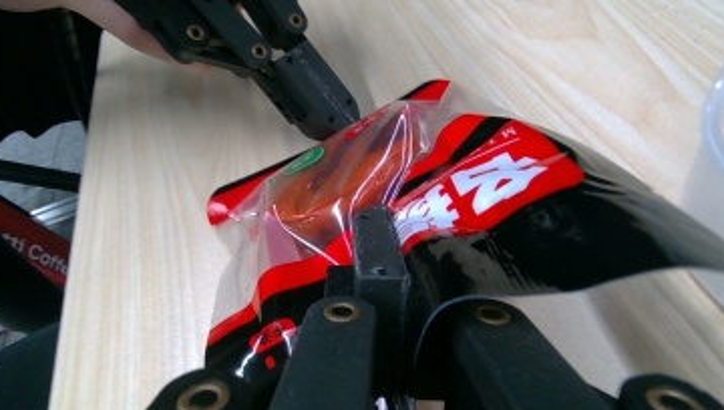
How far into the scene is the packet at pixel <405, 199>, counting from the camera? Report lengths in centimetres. The camera is 9.7 cm from the packet at pixel <405, 199>.
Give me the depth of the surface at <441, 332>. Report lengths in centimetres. The surface at <441, 332> sits about 7.4 cm away.
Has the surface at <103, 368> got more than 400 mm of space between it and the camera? No.
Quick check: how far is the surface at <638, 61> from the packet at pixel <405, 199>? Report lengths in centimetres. 14.1 cm
